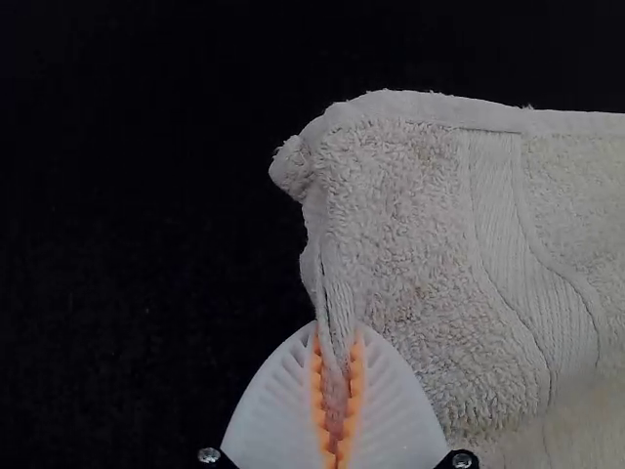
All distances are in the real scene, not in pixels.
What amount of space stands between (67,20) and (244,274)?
0.650 ft

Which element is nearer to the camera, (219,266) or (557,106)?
(219,266)

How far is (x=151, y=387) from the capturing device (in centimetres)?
15.6

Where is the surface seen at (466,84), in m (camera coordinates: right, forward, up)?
(0.064, 0.259, 0.082)

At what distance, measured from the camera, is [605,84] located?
293 mm

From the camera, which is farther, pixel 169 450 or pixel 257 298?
pixel 257 298

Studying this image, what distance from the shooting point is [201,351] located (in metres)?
0.165

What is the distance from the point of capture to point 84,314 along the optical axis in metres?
0.163

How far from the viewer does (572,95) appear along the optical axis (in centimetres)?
27.6

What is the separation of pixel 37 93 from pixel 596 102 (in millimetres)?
308

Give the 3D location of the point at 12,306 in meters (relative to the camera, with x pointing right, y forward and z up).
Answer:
(-0.119, 0.158, -0.022)

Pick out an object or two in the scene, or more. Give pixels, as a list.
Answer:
- towel (410, 245)

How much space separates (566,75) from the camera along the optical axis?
0.286 meters

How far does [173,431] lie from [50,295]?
6.6 cm

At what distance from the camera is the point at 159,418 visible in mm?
151

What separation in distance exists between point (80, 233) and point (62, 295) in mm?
26

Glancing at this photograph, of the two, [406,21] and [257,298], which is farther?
[406,21]

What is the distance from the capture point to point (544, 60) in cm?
29.0
